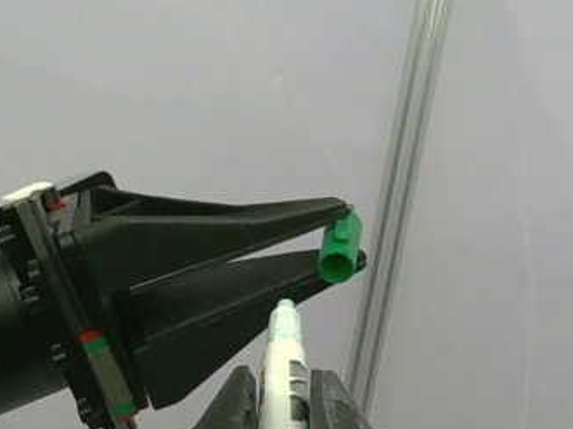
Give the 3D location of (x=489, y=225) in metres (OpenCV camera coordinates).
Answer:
(0.235, 0.014, 0.871)

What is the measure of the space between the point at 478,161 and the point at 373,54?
0.600ft

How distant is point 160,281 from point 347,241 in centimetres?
5.8

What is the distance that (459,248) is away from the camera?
2.938ft

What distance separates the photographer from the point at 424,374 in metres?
0.908

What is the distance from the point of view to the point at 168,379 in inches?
8.97

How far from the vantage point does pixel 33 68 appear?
2.223ft

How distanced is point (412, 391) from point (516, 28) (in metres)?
0.448

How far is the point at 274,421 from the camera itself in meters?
0.126

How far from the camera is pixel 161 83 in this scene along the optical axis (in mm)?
754

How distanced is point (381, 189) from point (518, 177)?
0.179 metres

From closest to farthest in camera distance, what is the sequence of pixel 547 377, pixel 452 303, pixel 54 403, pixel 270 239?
pixel 270 239 < pixel 54 403 < pixel 547 377 < pixel 452 303

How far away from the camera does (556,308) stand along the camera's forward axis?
798mm

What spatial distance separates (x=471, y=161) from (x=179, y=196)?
0.357 metres

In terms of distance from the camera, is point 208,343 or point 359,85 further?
point 359,85

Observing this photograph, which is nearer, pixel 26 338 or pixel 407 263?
pixel 26 338

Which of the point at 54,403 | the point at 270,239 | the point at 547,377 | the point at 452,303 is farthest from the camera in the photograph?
the point at 452,303

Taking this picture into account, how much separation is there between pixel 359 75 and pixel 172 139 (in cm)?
27.3

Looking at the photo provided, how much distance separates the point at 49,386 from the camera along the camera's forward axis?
245 mm

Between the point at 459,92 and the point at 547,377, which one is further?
the point at 459,92

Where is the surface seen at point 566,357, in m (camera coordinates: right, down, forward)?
(0.299, 0.152, 0.782)

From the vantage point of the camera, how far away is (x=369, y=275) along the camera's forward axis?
969 millimetres

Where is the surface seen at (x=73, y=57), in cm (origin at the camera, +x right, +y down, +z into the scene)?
(-19.3, -14.0, 69.8)
